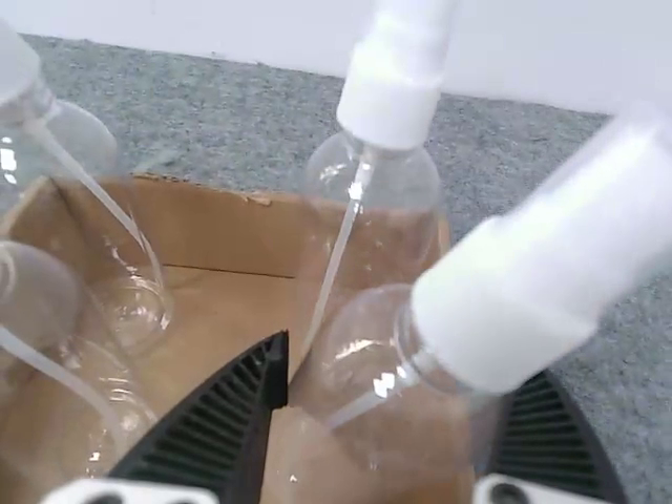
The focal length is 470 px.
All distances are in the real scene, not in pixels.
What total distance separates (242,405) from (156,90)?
341 mm

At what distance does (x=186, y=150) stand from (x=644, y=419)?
309mm

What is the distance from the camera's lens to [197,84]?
1.246 feet

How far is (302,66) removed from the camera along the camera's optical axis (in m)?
0.411

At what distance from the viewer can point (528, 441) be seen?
0.274ft

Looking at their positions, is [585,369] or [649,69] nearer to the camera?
[585,369]

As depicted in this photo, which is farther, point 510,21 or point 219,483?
point 510,21

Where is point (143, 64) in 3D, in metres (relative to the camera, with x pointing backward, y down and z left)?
(-0.391, -0.155, 0.166)

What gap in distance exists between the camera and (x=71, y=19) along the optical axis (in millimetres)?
396

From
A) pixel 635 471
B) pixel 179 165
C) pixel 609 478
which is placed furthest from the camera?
pixel 179 165

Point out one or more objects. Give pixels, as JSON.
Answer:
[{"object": "tilted capped bottle", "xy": [357, 357]}]

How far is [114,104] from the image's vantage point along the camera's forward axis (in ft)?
1.180

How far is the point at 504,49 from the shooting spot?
384mm

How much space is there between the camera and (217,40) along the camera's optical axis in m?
0.401

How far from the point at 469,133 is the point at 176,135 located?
218mm

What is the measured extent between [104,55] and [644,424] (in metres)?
0.452

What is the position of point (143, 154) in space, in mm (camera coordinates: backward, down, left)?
(-330, -68, 141)

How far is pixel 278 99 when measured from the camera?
37.4 centimetres
